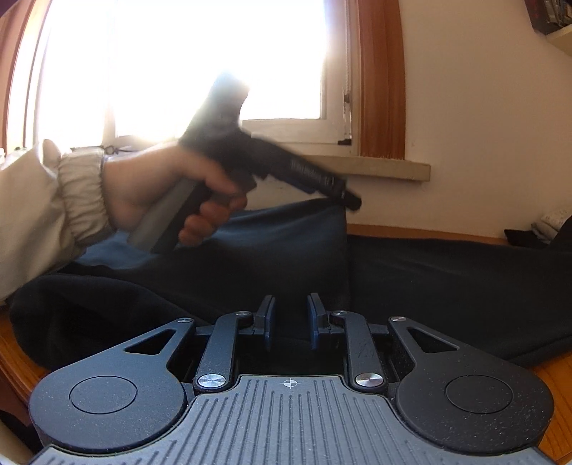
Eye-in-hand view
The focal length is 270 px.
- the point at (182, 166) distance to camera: 20.2 cm
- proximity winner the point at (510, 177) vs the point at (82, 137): The point at (510, 177)
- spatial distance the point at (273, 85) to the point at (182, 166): 46.7 cm
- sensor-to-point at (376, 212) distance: 50.3 cm
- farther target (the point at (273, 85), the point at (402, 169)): The point at (273, 85)
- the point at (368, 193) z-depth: 49.4 cm
